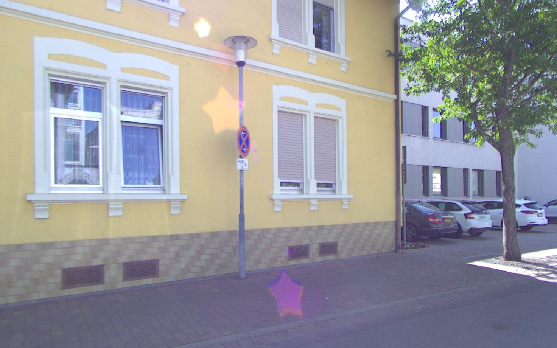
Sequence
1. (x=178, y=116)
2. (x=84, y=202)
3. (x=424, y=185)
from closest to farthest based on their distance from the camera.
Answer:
(x=84, y=202) < (x=178, y=116) < (x=424, y=185)

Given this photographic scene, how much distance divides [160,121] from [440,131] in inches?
787

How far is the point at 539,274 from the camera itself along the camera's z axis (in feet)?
24.2

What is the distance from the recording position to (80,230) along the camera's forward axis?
5843 mm

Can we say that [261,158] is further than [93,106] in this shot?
Yes

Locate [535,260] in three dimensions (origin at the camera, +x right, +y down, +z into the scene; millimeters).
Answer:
(5899, 1904, 8613)

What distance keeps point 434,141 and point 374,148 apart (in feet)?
44.3

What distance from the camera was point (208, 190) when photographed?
286 inches

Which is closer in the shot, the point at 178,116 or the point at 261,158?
the point at 178,116

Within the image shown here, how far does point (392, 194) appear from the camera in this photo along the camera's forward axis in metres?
10.7

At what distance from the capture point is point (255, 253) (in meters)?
7.80

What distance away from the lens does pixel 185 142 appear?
704 cm

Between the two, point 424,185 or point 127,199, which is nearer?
point 127,199

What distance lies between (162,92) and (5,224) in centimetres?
332

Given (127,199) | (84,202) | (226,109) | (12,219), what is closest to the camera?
(12,219)

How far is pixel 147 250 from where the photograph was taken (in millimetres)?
6460

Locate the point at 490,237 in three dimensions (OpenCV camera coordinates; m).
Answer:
(7.26, 2.10, 12.84)

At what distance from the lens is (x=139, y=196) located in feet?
21.2

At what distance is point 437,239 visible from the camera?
40.4 ft

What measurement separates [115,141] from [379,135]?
274 inches

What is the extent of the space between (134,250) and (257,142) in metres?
3.26

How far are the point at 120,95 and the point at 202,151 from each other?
5.74 ft

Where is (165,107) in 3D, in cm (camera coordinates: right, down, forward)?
(-211, -118, 695)
